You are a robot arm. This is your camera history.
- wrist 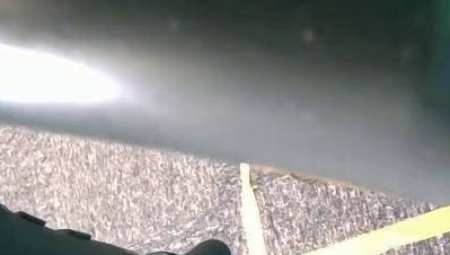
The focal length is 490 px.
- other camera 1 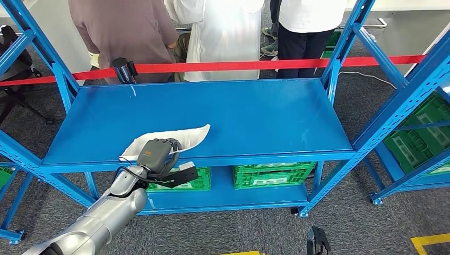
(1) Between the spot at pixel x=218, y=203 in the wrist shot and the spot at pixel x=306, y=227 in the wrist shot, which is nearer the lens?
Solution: The spot at pixel x=306, y=227 in the wrist shot.
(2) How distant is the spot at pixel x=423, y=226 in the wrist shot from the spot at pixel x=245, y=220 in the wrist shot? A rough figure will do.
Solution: 15 cm.
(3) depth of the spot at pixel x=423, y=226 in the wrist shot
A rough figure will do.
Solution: 30 cm.
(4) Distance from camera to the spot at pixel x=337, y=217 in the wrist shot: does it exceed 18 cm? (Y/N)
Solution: Y.
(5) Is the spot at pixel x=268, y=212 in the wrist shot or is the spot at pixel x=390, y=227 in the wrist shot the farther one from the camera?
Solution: The spot at pixel x=268, y=212 in the wrist shot.
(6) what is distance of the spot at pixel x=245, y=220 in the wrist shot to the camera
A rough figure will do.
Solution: 39 cm.
